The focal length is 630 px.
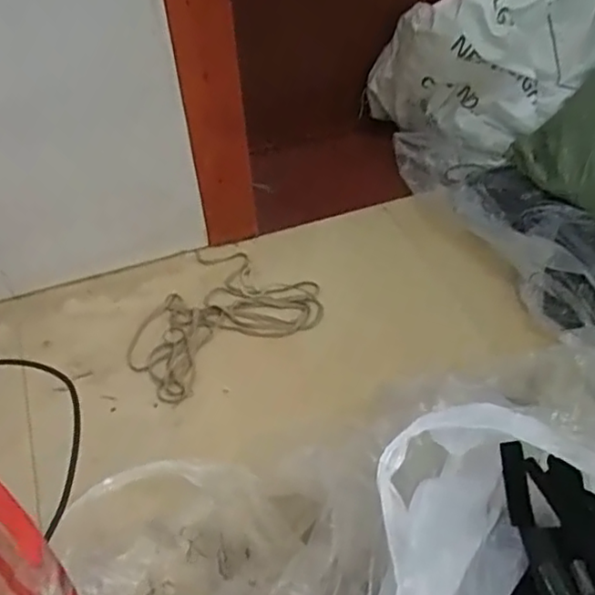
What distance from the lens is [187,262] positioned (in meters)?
0.98

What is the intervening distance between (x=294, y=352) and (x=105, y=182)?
0.37 m

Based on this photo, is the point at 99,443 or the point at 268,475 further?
the point at 99,443

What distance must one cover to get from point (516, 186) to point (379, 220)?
8.69 inches

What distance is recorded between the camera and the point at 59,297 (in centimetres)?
94.8

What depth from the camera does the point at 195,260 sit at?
97.5cm

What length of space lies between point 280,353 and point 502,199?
1.437 feet

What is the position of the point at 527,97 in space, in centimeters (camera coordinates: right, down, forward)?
(38.0, -33.1, 105.0)

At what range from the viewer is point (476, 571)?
38.5cm

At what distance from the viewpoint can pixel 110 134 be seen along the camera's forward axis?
90.3 centimetres

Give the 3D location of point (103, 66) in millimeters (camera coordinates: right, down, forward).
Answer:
(-255, -303, 853)

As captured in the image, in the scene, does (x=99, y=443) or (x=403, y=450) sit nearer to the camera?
(x=403, y=450)

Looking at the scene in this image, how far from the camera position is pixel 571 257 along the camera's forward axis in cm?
83.1

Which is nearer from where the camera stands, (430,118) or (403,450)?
(403,450)

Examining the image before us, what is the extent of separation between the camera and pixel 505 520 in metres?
0.44

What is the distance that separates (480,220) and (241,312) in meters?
0.39

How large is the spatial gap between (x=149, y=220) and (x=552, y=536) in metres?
0.73

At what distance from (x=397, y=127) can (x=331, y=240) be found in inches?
9.55

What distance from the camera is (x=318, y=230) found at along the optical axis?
3.702 ft

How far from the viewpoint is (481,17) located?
907 millimetres

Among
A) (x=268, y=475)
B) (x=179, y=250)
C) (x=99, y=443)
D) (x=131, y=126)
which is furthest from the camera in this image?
(x=179, y=250)

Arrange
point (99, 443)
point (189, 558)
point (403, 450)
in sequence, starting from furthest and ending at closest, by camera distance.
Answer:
point (99, 443), point (189, 558), point (403, 450)

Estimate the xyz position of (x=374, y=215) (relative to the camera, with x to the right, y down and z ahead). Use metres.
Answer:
(0.130, -0.137, 1.064)
